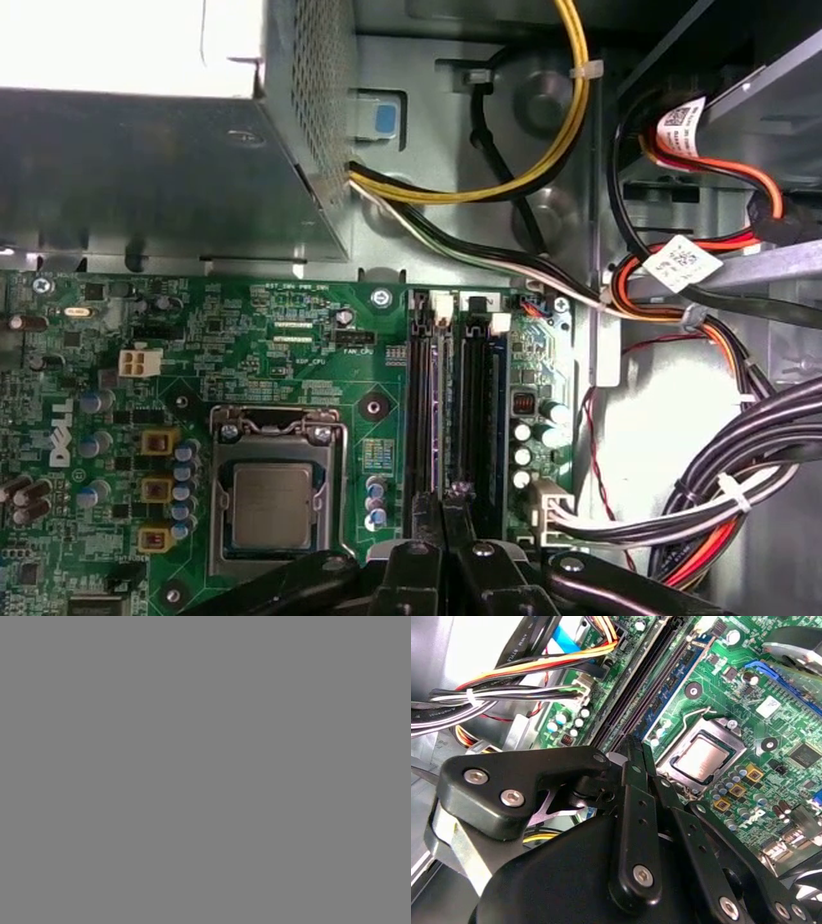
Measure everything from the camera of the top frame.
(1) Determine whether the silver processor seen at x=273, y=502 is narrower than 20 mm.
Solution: nope
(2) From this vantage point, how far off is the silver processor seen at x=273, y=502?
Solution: The silver processor seen at x=273, y=502 sits about 194 mm away.
